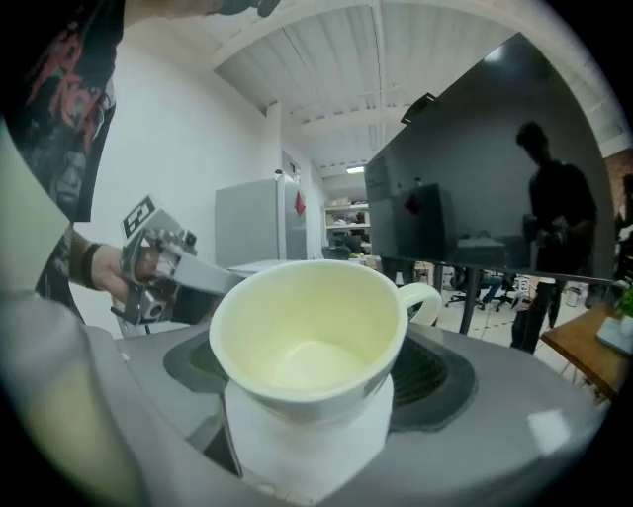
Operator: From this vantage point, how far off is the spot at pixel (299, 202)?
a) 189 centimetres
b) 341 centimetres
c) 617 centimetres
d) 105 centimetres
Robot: d
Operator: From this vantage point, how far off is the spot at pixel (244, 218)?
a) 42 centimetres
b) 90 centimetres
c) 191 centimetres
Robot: b
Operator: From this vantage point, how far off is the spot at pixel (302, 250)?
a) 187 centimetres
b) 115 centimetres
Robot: b
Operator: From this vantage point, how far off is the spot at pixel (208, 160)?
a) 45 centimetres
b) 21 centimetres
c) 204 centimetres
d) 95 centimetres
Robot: d
